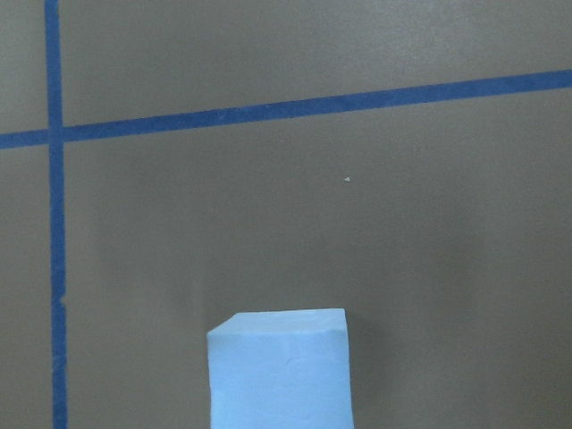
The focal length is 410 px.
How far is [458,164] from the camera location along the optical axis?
23.0 centimetres

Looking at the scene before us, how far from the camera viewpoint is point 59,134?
0.263 m

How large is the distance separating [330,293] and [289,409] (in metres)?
0.076

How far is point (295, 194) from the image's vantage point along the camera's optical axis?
0.240 meters

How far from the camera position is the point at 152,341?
24.5 centimetres

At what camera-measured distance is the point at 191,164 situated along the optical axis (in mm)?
250

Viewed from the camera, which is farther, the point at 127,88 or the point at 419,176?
the point at 127,88

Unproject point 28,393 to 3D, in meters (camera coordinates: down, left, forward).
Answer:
(0.111, 0.159, 0.253)

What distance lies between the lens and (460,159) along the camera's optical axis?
0.754ft

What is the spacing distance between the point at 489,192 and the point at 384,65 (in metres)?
0.093

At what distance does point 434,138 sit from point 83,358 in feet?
0.805

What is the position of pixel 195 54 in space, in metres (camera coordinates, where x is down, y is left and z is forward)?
(-0.098, 0.056, 0.255)

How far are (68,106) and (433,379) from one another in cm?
27.3

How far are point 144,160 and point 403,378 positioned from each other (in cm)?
19.7

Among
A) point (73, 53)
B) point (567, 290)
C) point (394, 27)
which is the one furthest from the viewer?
point (73, 53)

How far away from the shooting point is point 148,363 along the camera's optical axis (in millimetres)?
244

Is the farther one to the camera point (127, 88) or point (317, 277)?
point (127, 88)

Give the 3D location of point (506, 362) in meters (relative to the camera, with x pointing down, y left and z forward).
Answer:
(0.080, -0.117, 0.219)

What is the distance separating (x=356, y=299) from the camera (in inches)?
9.12

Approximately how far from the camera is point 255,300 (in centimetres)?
23.9

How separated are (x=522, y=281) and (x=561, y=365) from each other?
0.048 meters

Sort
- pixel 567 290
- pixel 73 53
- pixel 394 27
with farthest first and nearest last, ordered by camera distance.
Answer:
pixel 73 53 > pixel 394 27 > pixel 567 290

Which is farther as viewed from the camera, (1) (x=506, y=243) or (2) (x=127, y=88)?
(2) (x=127, y=88)
